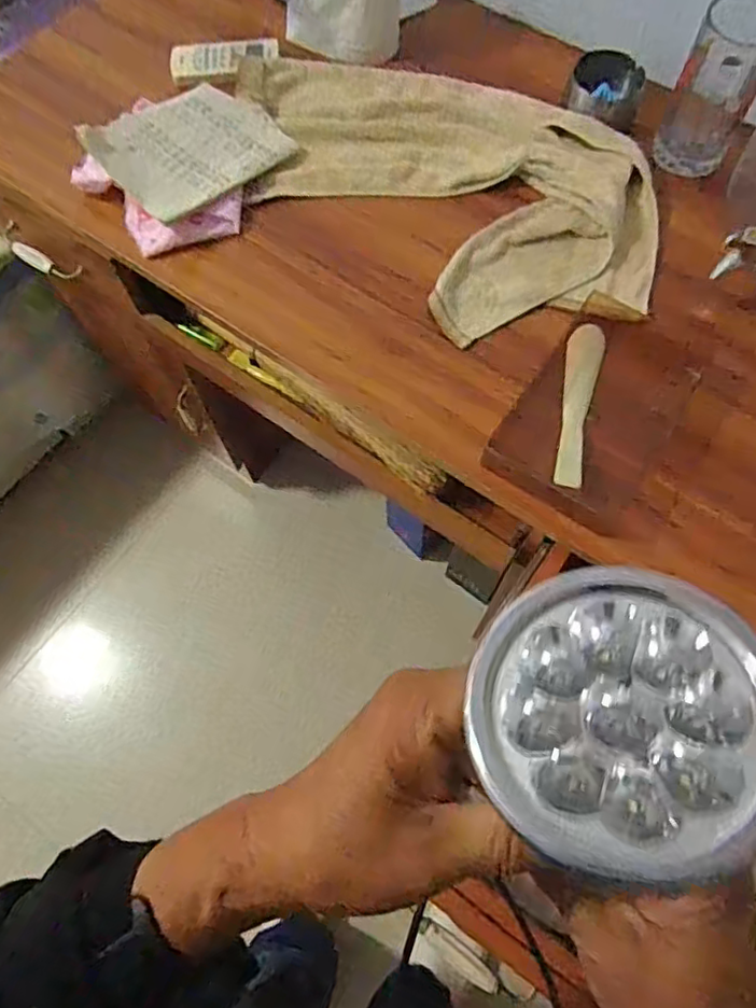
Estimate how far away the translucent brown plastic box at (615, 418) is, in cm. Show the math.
Edge pixels: (650, 326), (547, 503)
True span ~ 19.8 cm
Apparent span = sqrt((650 - 547)**2 + (503 - 326)**2) = 205 px
Focal length ~ 670 px
Depth = focal length * true span / apparent span = 670 * 19.8 / 205 = 64.7 cm
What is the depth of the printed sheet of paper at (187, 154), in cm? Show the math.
Edge pixels: (112, 182), (261, 106)
True span ~ 18.3 cm
Apparent span = sqrt((261 - 112)**2 + (182 - 106)**2) = 167 px
Depth = focal length * true span / apparent span = 670 * 18.3 / 167 = 73.4 cm
